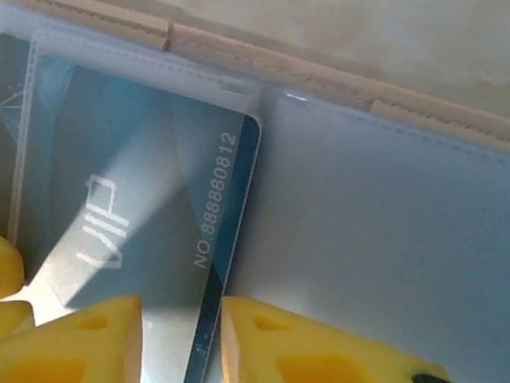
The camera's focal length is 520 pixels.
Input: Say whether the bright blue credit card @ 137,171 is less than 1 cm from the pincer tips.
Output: Nope
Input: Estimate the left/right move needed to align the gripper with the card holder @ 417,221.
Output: Right by 4.0 cm
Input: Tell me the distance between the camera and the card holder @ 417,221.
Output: 8.9 cm
